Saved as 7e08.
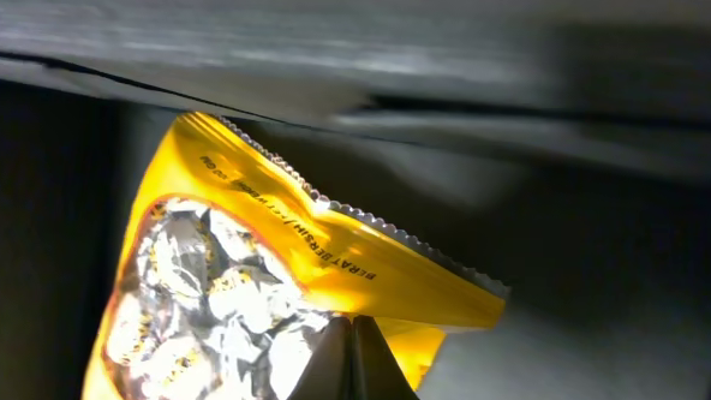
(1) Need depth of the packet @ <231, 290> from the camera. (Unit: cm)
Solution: About 12 centimeters.
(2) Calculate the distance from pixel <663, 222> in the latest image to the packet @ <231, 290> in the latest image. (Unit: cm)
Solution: About 12 centimeters.
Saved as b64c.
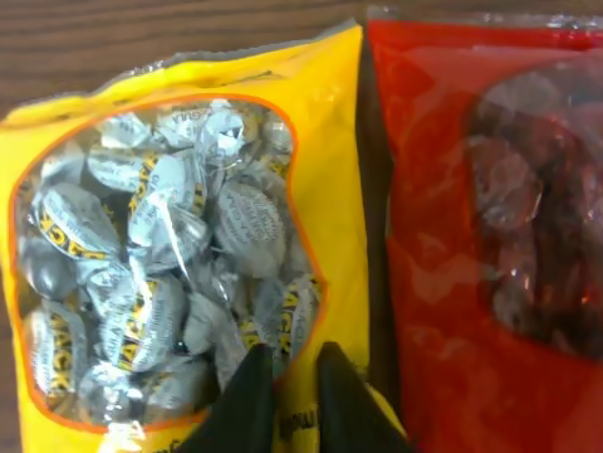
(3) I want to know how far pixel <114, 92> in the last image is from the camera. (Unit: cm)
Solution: About 11 centimeters.
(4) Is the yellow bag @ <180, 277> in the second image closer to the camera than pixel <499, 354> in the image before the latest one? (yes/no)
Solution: Yes.
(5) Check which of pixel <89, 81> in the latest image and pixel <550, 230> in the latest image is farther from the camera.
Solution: Pixel <89, 81> in the latest image.
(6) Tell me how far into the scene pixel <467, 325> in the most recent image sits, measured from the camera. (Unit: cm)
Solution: About 10 centimeters.
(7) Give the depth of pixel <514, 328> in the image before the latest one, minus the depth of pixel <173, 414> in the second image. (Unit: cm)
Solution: 3 centimeters.
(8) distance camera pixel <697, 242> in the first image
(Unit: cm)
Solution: About 10 centimeters.
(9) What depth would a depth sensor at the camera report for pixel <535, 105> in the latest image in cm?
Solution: About 10 centimeters.
